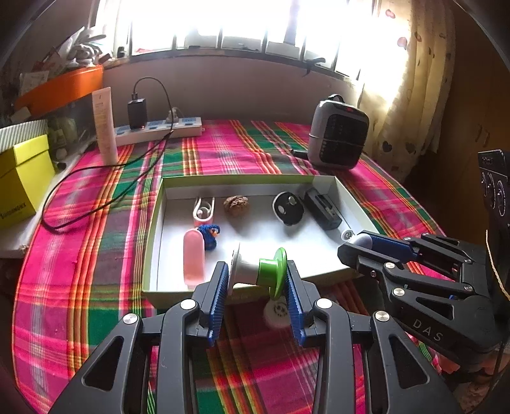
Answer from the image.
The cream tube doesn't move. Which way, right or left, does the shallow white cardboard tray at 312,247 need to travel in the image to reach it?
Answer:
Left.
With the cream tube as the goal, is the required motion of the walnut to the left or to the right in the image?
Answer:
Left.
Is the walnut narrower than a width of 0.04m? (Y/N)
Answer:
Y.
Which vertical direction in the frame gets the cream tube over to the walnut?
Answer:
Down.
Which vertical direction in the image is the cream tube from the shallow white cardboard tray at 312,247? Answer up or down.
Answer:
Up.
